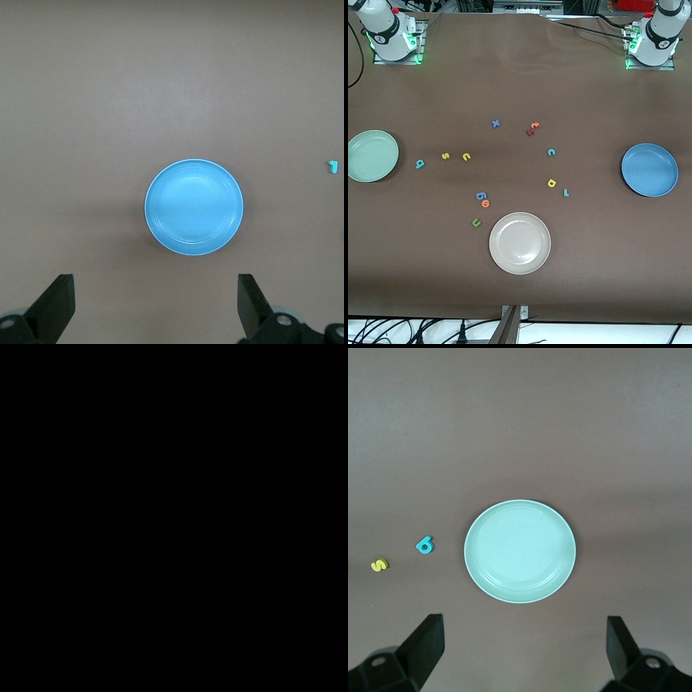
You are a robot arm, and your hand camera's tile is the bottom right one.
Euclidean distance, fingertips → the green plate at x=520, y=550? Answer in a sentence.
The distance separating the green plate at x=520, y=550 from the fingertips is 13.8 inches.

